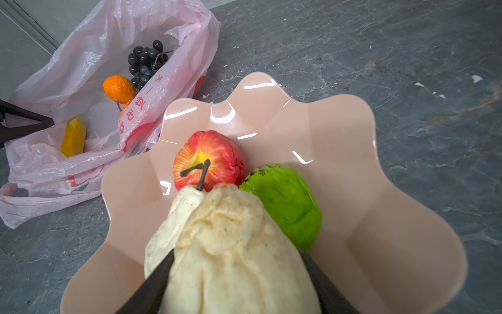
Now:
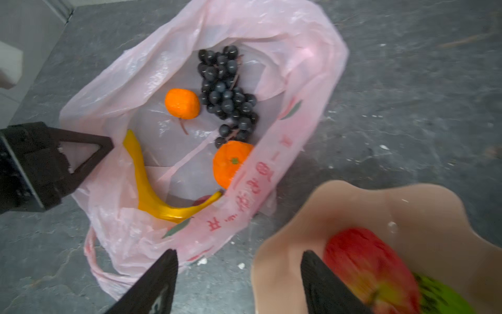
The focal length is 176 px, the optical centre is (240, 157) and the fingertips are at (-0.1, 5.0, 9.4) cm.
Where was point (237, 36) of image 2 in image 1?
[143, 29]
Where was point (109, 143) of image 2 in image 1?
[49, 121]
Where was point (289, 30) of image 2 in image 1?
[169, 12]
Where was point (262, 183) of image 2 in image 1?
[136, 111]
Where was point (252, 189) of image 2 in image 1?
[128, 117]
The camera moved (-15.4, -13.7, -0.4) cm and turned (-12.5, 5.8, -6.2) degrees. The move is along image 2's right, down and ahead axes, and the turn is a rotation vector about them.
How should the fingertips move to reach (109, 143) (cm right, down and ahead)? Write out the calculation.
Match in image 1: (49, 121)
Lens distortion: small
Without the rotation = (49, 121) rotated by (12.5, -5.8, 6.2) degrees = (-8, 43)
Parallax in x = -8 - 109 = -117 px
Pixels from centre = -8 - 240 = -248 px
Depth = (focal length × move right - pixels from centre × move ahead) / parallax = (176 × (-15.4) - (-248) × (-0.4)) / (-117) = (-2710.4 - 99.2) / (-117) = -2809.6 / (-117) = 24.0 cm
Right of the camera = (x - centre x) × depth / focal length = (109 - 240) × 24.0 / 176 = -17.9 cm
Down from the camera = (y - centre y) × depth / focal length = (143 - 157) × 24.0 / 176 = -1.9 cm
Offset = (right, down, depth) - fingertips = (-17.9, -1.9, 24.0) - (-0.1, 5.0, 9.4) = (-17.8, -6.9, 14.6) cm
Between the fingers? no
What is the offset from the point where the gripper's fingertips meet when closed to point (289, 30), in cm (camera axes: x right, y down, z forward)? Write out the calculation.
Match in image 1: (169, 12)
Lens distortion: small
Without the rotation = (169, 12) rotated by (12.5, -5.8, 6.2) degrees = (149, -91)
Parallax in x = 149 - 289 = -140 px
Pixels from centre = 149 - 240 = -91 px
Depth = (focal length × move right - pixels from centre × move ahead) / parallax = (176 × (-15.4) - (-91) × (-0.4)) / (-140) = (-2710.4 - 36.4) / (-140) = -2746.8 / (-140) = 19.6 cm
Right of the camera ≈ 5.5 cm
Down from the camera ≈ -13.3 cm
Offset = (right, down, depth) - fingertips = (5.5, -13.3, 19.6) - (-0.1, 5.0, 9.4) = (5.6, -18.3, 10.2) cm
Between the fingers? no
